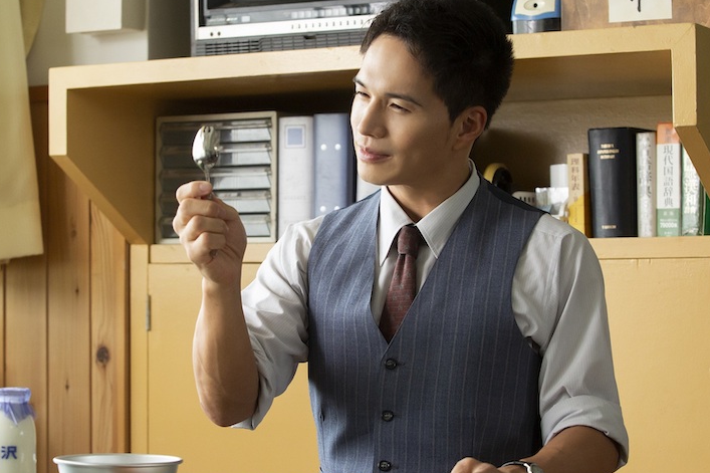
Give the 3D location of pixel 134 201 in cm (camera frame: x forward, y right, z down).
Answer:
(271, -49, -8)

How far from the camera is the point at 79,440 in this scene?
9.19ft

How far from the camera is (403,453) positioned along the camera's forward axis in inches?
61.1

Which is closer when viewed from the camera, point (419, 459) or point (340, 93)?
point (419, 459)

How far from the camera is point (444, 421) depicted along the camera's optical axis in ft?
5.10

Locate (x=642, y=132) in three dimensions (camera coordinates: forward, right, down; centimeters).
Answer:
(230, 54, -19)

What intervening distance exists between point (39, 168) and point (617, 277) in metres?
1.40

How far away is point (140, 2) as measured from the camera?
2719 millimetres

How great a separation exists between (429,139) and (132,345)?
51.9 inches

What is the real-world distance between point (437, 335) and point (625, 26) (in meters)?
0.84

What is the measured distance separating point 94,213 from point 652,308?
1.29 meters

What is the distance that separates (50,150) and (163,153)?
30 centimetres

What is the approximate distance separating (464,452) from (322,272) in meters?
0.32

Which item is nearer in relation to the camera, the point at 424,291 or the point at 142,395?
the point at 424,291

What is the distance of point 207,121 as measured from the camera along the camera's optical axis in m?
2.68

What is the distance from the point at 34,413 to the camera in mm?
1250

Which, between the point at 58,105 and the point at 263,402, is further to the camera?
the point at 58,105

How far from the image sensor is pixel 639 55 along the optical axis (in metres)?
2.14

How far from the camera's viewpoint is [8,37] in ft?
9.05

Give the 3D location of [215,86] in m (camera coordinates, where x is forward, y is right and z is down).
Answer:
(2.55, -0.29, -0.31)

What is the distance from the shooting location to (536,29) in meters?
2.26
